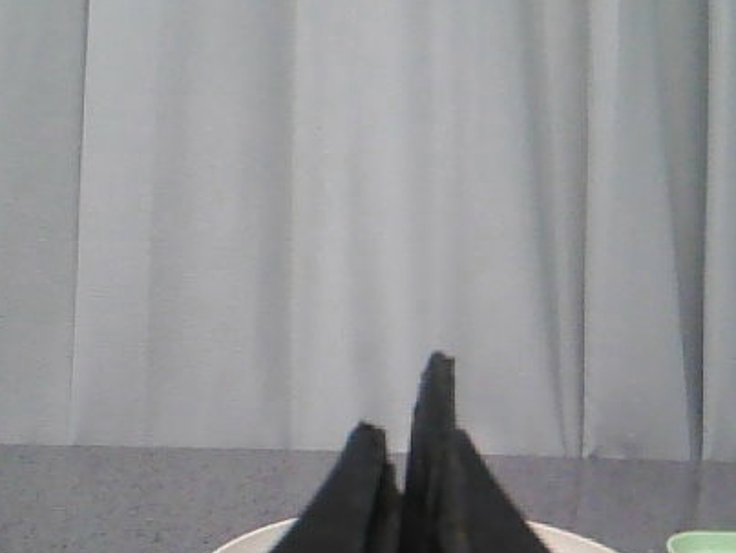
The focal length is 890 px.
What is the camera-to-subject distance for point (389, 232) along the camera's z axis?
0.77 metres

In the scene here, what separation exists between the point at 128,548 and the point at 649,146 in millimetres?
521

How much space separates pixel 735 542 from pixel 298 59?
502 millimetres

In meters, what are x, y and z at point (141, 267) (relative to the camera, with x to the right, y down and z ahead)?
(-0.190, -0.008, 0.769)

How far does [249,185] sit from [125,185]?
10.2cm

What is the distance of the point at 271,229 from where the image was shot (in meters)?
0.77

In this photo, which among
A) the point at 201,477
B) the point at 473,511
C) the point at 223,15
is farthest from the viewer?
the point at 223,15

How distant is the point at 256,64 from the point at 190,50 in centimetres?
5.5

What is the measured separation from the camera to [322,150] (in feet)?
2.53

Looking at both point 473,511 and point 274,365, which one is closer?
point 473,511

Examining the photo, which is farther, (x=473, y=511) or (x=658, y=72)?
(x=658, y=72)

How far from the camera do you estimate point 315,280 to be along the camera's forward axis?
77.5 centimetres

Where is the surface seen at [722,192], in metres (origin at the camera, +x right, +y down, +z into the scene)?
(0.307, -0.073, 0.765)

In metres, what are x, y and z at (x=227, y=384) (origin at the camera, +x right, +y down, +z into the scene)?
(-0.121, 0.093, 0.778)

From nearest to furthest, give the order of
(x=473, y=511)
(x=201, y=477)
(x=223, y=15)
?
(x=473, y=511)
(x=201, y=477)
(x=223, y=15)

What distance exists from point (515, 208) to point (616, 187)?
8.8cm

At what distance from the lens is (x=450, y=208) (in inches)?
30.32

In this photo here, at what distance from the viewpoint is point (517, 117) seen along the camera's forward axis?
2.527 ft

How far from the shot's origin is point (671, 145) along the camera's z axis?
777 mm

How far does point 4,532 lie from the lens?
565 millimetres

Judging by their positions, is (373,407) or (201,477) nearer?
(201,477)

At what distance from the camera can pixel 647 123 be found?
0.76 meters

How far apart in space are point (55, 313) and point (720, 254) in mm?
572
